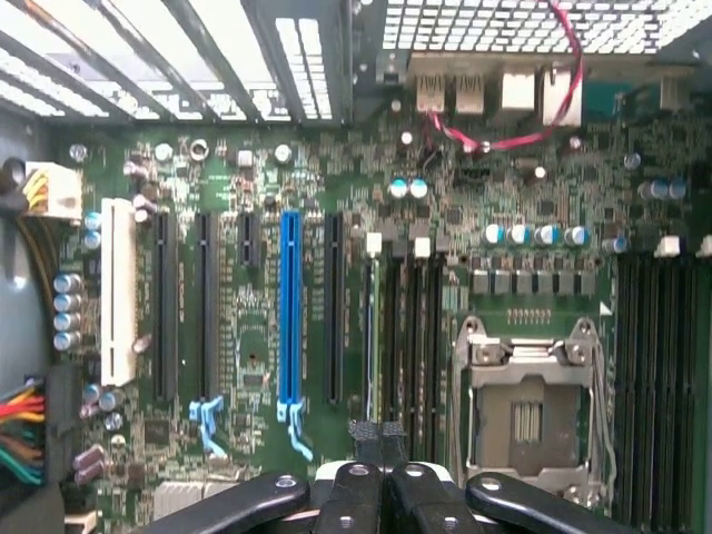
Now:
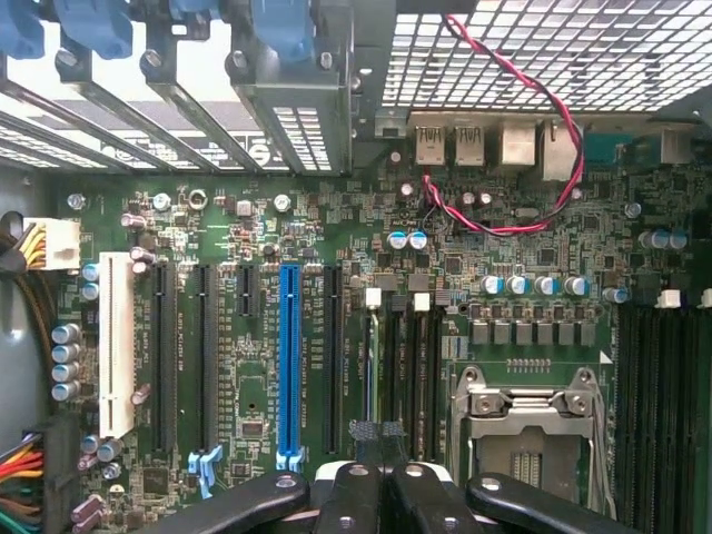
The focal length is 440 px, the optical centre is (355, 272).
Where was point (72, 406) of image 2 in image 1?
[74, 357]
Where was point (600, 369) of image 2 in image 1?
[600, 321]
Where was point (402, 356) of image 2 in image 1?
[402, 306]
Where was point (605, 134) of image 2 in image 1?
[605, 81]
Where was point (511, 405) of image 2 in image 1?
[511, 355]
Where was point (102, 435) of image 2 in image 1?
[104, 383]
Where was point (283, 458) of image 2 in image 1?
[283, 406]
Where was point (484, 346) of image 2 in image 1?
[484, 296]
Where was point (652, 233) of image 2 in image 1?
[651, 182]
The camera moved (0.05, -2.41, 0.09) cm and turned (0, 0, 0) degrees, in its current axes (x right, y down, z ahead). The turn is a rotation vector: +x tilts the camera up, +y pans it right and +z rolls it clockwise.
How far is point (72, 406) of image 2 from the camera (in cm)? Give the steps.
Same point in image 1: (74, 357)
Lens distortion: small
Without the rotation = (74, 357) rotated by (0, 0, 0) degrees = (74, 357)
Shift in y = 357 - 406 = -49 px
Pixels from centre = 357 - 272 = 85 px
Depth = (focal length * move down - pixels from centre * move ahead) / shift = (440 * (-2.41) - 85 * 0.09) / (-49) = (-1060.4 - 7.65) / (-49) = -1068.05 / (-49) = 21.8 cm
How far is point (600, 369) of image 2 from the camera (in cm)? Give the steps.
Same point in image 1: (600, 321)
Lens distortion: small
Without the rotation = (600, 321) rotated by (0, 0, 0) degrees = (600, 321)
Shift in y = 321 - 369 = -48 px
Pixels from centre = 321 - 272 = 49 px
Depth = (focal length * move down - pixels from centre * move ahead) / shift = (440 * (-2.41) - 49 * 0.09) / (-48) = (-1060.4 - 4.41) / (-48) = -1064.81 / (-48) = 22.2 cm
